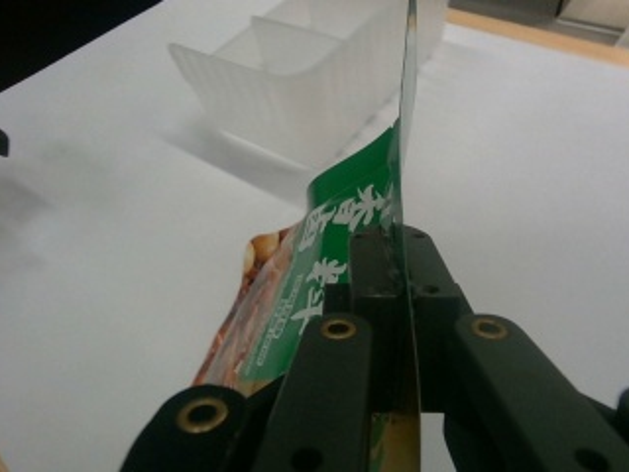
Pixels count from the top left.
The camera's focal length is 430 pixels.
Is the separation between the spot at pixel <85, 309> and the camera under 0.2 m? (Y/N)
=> N.
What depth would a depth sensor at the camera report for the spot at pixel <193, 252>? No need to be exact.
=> 0.31 m.
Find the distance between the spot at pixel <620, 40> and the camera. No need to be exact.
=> 1.31 m.
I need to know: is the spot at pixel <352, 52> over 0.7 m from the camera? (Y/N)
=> N.
